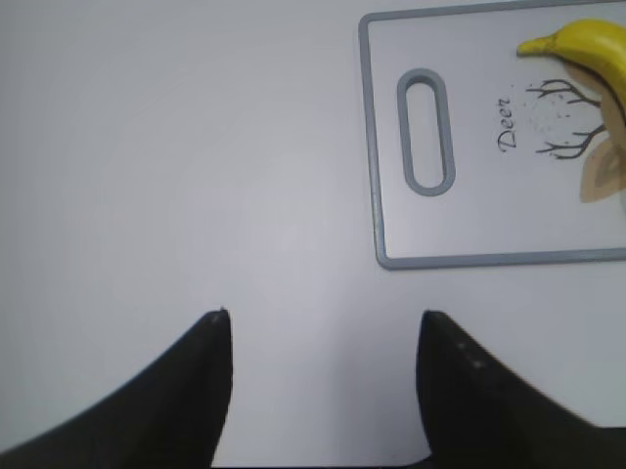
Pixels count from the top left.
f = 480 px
<question>Check which of the spot at pixel (440, 443) and the spot at pixel (50, 149) is farther from the camera.
[a] the spot at pixel (50, 149)
[b] the spot at pixel (440, 443)</question>
<answer>[a] the spot at pixel (50, 149)</answer>
<question>From where this photo was taken, how far away is the spot at pixel (17, 342)?
[a] 23 centimetres
[b] 14 centimetres
[c] 40 centimetres</question>
<answer>[c] 40 centimetres</answer>
<question>Range to the spot at pixel (203, 36)?
[a] 44 centimetres
[b] 22 centimetres
[c] 31 centimetres
[d] 16 centimetres</question>
<answer>[a] 44 centimetres</answer>
<question>does the spot at pixel (139, 228) sit further than 20 centimetres away from the lens
[a] Yes
[b] No</question>
<answer>[a] Yes</answer>
<question>Quick one: depth of the spot at pixel (113, 170)?
[a] 92 centimetres
[b] 43 centimetres
[c] 9 centimetres
[d] 20 centimetres</question>
<answer>[b] 43 centimetres</answer>
<question>distance from camera to the spot at pixel (189, 259)?
[a] 74 centimetres
[b] 22 centimetres
[c] 135 centimetres
[d] 40 centimetres</question>
<answer>[d] 40 centimetres</answer>
